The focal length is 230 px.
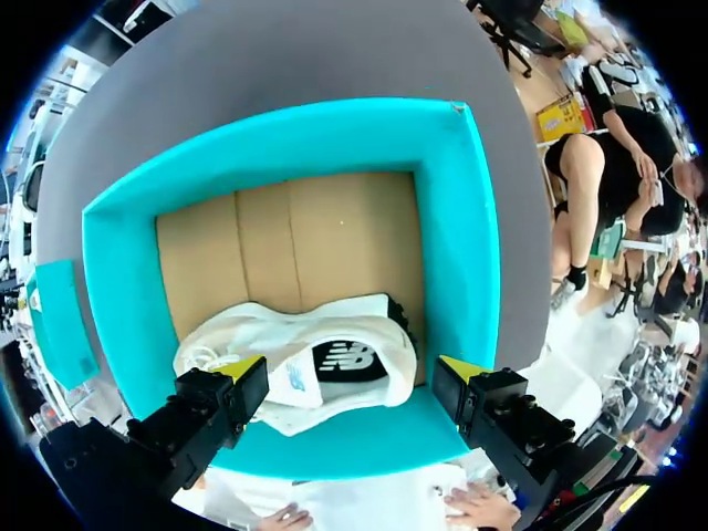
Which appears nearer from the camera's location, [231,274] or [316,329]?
[316,329]

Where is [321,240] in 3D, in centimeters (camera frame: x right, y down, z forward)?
(-3.4, -3.4, 25.7)

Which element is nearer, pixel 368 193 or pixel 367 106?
pixel 367 106

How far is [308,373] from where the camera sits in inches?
6.75

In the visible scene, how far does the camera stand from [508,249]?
0.271m

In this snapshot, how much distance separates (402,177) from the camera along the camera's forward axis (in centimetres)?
25.1

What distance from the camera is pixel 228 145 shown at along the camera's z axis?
13.0 centimetres

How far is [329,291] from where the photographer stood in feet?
0.869

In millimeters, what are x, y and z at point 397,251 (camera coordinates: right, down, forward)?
(52, -22, 262)

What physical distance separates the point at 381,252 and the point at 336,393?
0.516ft

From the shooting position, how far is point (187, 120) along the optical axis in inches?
9.17

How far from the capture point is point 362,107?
0.380 ft

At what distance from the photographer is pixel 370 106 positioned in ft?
0.379

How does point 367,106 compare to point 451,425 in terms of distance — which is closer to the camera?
point 367,106

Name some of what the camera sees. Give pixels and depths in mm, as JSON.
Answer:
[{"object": "insole", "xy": [349, 361], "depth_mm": 226}]

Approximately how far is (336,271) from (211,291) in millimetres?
164

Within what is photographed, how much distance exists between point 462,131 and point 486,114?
22.0 centimetres

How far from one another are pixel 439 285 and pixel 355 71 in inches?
11.80
